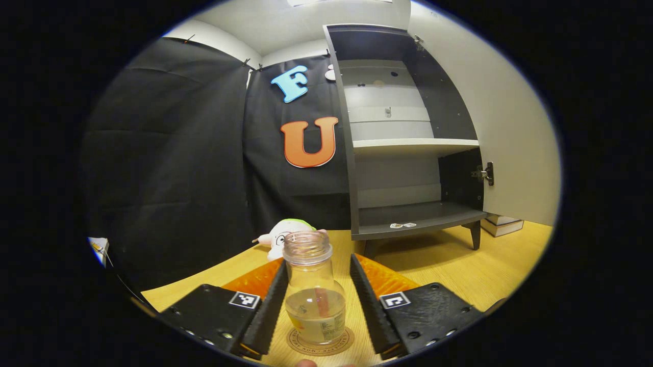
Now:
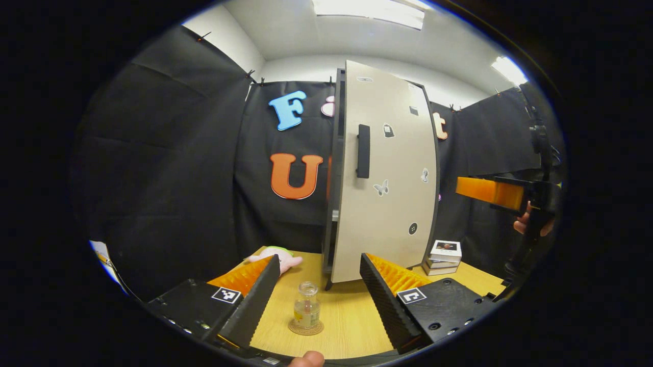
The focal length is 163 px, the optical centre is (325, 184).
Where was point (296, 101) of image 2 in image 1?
[298, 74]
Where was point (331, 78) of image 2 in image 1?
[328, 51]
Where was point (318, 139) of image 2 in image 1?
[328, 102]
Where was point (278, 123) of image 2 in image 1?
[284, 96]
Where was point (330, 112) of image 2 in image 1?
[333, 75]
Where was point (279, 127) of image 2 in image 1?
[286, 100]
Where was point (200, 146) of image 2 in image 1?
[204, 127]
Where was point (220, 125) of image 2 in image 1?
[223, 107]
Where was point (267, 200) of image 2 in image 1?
[282, 173]
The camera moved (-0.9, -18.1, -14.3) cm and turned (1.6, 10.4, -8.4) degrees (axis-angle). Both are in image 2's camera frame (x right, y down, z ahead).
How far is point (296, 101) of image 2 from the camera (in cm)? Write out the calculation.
Same point in image 1: (298, 74)
Lens distortion: too large to triangulate
Depth by eye ~ 94.5 cm
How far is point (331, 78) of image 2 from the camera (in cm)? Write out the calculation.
Same point in image 1: (328, 51)
Lens distortion: too large to triangulate
Depth by eye ~ 102.1 cm
